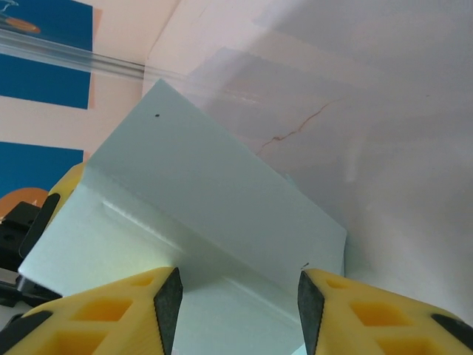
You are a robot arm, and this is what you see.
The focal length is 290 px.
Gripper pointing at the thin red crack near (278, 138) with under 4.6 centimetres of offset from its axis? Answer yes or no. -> yes
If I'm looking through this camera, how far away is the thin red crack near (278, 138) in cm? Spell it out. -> eighteen centimetres
